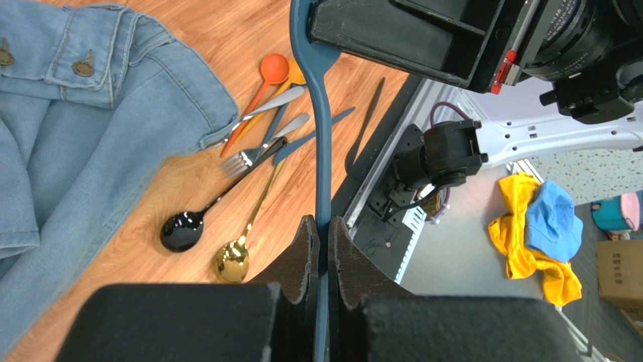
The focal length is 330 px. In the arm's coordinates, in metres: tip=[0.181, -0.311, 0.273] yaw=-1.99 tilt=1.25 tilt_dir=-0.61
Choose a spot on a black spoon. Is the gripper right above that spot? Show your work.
Black spoon: at (182, 230)
Going straight down, the gripper lands at: (204, 263)
Offset right in the image ≈ -0.032 m
Offset up in the image ≈ 0.031 m
Image right, in the arm's axes = (cos(yaw), sin(yaw)) = (cos(-1.99), sin(-1.99)) = (-0.407, -0.913)
Image up, in the arm's axes = (-sin(yaw), cos(yaw)) = (0.913, -0.407)
Move = offset right · image right + offset up · image up = -0.032 · (-0.407, -0.913) + 0.031 · (0.913, -0.407) = (0.041, 0.017) m
Target = tip + move = (0.181, -0.311) + (0.041, 0.017) = (0.222, -0.294) m
Length of the move = √(0.041² + 0.017²) = 0.044 m
Lined up (within 0.02 m)? 0.044 ≥ 0.02, so no
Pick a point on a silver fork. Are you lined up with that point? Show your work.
Silver fork: at (237, 164)
Going straight down, the gripper lands at: (204, 263)
Offset right in the image ≈ 0.024 m
Offset up in the image ≈ 0.123 m
Image right, in the arm's axes = (cos(yaw), sin(yaw)) = (cos(-1.99), sin(-1.99)) = (-0.407, -0.913)
Image up, in the arm's axes = (-sin(yaw), cos(yaw)) = (0.913, -0.407)
Move = offset right · image right + offset up · image up = 0.024 · (-0.407, -0.913) + 0.123 · (0.913, -0.407) = (0.103, -0.072) m
Target = tip + move = (0.181, -0.311) + (0.103, -0.072) = (0.284, -0.383) m
Length of the move = √(0.103² + (-0.072)²) = 0.126 m
Lined up (within 0.02 m)? 0.126 ≥ 0.02, so no
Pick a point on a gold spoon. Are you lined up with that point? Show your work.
Gold spoon: at (233, 254)
Going straight down, the gripper lands at: (204, 263)
Offset right in the image ≈ 0.026 m
Offset up in the image ≈ 0.010 m
Image right, in the arm's axes = (cos(yaw), sin(yaw)) = (cos(-1.99), sin(-1.99)) = (-0.407, -0.913)
Image up, in the arm's axes = (-sin(yaw), cos(yaw)) = (0.913, -0.407)
Move = offset right · image right + offset up · image up = 0.026 · (-0.407, -0.913) + 0.010 · (0.913, -0.407) = (-0.001, -0.028) m
Target = tip + move = (0.181, -0.311) + (-0.001, -0.028) = (0.180, -0.339) m
Length of the move = √((-0.001)² + (-0.028)²) = 0.028 m
Lined up (within 0.02 m)? 0.028 ≥ 0.02, so no
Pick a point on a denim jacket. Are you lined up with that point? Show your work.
Denim jacket: at (117, 102)
Going straight down, the gripper lands at: (204, 263)
Offset right in the image ≈ -0.115 m
Offset up in the image ≈ 0.159 m
Image right, in the arm's axes = (cos(yaw), sin(yaw)) = (cos(-1.99), sin(-1.99)) = (-0.407, -0.913)
Image up, in the arm's axes = (-sin(yaw), cos(yaw)) = (0.913, -0.407)
Move = offset right · image right + offset up · image up = -0.115 · (-0.407, -0.913) + 0.159 · (0.913, -0.407) = (0.192, 0.040) m
Target = tip + move = (0.181, -0.311) + (0.192, 0.040) = (0.373, -0.271) m
Length of the move = √(0.192² + 0.040²) = 0.196 m
Lined up (within 0.02 m)? 0.196 ≥ 0.02, so no
